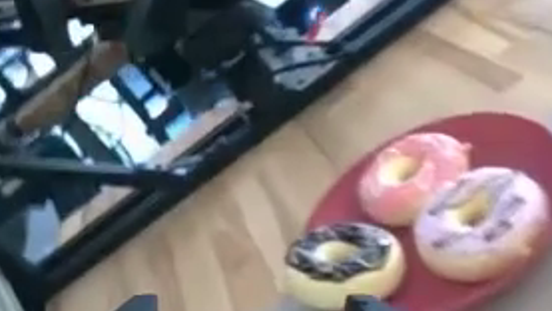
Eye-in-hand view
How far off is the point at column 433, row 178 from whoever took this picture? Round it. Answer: Depth: 47 centimeters.
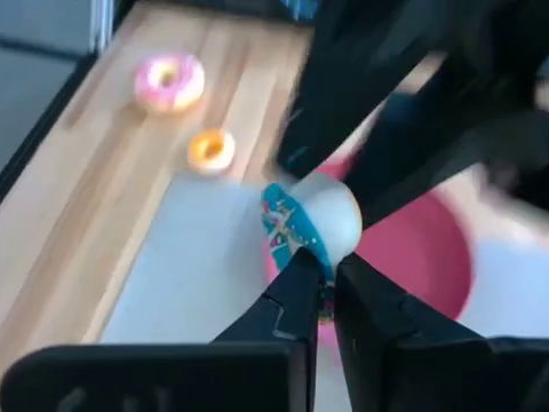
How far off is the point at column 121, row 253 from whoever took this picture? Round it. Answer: Depth: 37 centimeters.
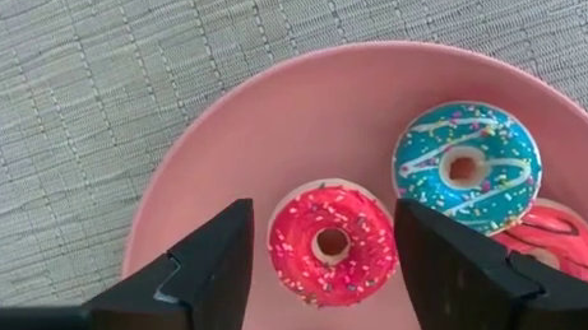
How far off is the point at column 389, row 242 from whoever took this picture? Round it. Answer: Depth: 15 centimeters.
